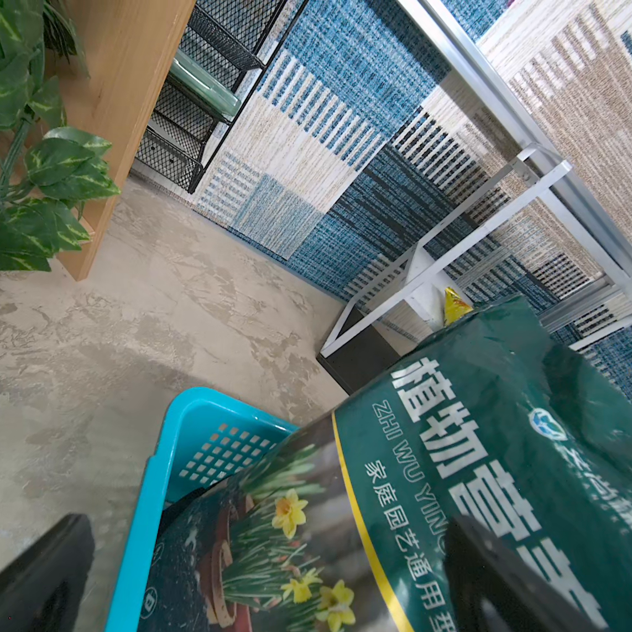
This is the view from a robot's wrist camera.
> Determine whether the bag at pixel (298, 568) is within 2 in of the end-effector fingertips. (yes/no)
no
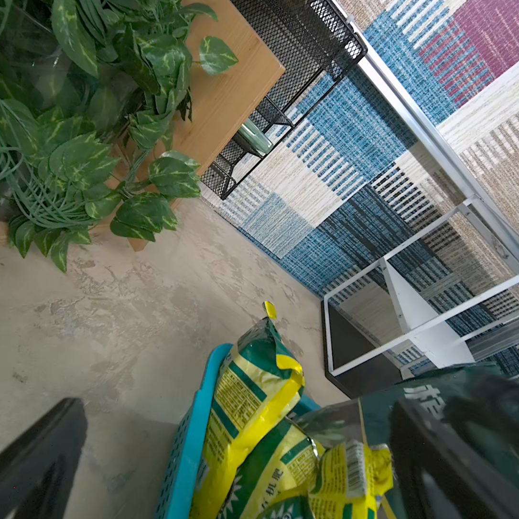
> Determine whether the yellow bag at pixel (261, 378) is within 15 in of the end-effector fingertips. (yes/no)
yes
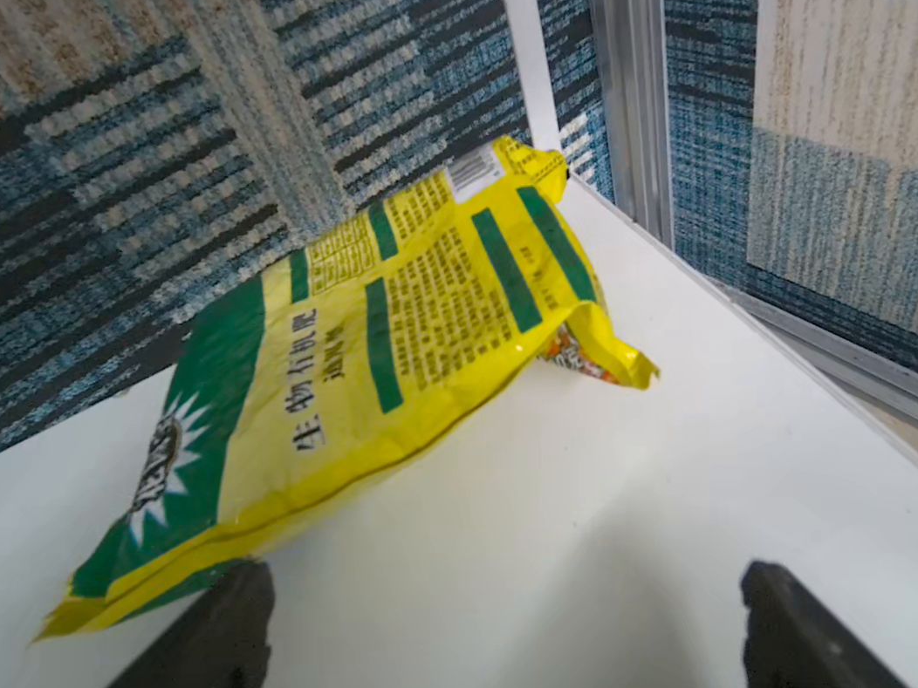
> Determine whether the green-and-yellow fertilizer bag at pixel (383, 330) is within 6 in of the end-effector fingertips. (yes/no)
yes
